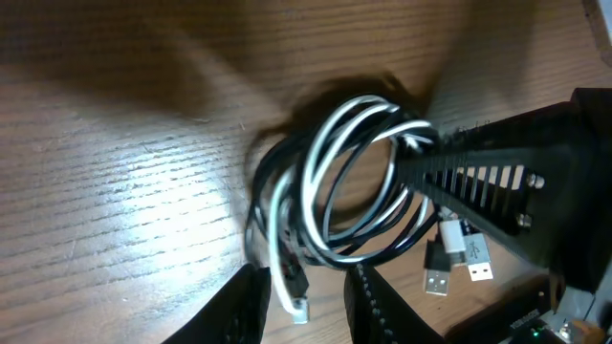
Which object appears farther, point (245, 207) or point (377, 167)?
point (377, 167)

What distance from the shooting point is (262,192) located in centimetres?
15.1

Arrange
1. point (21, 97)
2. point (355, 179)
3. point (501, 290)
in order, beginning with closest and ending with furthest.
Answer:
1. point (21, 97)
2. point (355, 179)
3. point (501, 290)

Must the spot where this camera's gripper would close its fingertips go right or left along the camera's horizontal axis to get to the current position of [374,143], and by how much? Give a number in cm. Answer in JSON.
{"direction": "right", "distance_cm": 3.8}

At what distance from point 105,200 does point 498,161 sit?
164 mm

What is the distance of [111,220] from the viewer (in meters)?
0.13

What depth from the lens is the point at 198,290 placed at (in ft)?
0.54

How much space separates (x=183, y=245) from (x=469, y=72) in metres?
0.18

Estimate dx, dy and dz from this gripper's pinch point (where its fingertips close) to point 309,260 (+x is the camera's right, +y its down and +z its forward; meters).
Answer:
(0.002, 0.013, 0.071)

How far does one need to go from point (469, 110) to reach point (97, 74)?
196mm

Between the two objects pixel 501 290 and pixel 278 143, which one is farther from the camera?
pixel 501 290

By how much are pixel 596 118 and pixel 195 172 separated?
165mm

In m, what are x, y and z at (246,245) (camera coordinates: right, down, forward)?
(-0.033, 0.038, 0.164)

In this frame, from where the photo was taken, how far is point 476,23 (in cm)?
16.8

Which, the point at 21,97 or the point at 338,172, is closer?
the point at 21,97

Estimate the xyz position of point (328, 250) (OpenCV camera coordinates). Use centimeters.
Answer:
(1.0, 4.0, 15.8)

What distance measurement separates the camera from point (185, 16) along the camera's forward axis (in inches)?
4.35

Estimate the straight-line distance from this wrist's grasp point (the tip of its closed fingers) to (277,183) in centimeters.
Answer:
5.9

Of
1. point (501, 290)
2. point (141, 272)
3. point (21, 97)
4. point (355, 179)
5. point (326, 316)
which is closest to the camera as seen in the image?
point (21, 97)

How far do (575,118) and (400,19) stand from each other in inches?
3.40

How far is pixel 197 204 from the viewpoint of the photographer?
142mm

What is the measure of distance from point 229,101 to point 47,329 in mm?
130

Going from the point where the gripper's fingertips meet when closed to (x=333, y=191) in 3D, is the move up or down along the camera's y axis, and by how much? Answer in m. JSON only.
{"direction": "up", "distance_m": 0.024}

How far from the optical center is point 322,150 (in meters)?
0.14

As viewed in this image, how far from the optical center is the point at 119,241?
5.27 inches

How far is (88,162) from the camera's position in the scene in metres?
0.12

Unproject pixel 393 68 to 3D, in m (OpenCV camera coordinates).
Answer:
(0.043, -0.053, 0.157)
